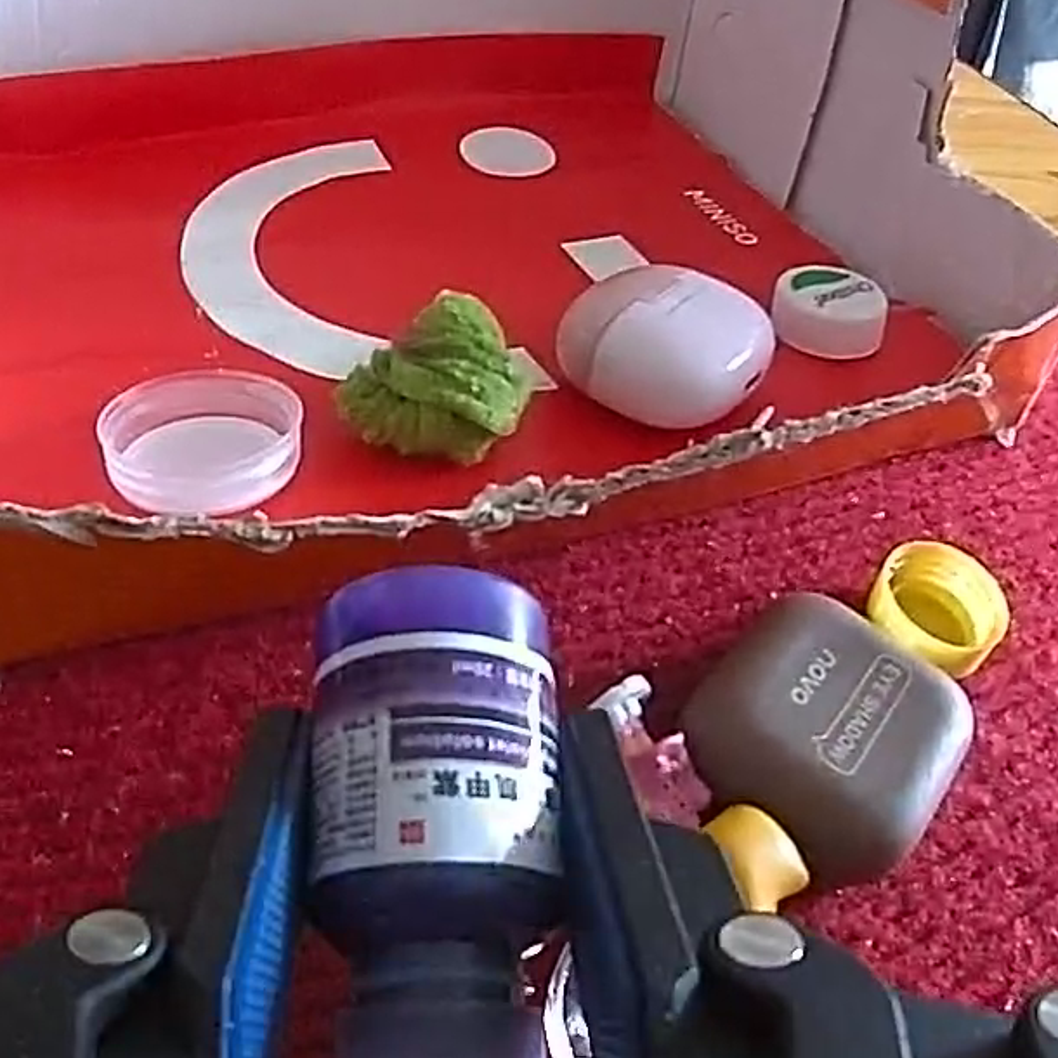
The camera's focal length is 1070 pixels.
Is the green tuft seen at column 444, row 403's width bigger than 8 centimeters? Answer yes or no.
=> No.
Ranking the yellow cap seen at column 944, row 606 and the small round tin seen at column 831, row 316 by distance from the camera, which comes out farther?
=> The small round tin.
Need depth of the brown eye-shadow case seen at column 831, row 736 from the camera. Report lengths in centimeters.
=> 17.2 centimeters.
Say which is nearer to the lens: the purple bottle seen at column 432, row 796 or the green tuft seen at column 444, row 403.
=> The purple bottle.
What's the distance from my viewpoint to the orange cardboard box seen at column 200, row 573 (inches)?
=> 6.7 inches.
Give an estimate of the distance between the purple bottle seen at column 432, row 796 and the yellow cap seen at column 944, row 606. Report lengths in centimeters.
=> 15.4 centimeters.
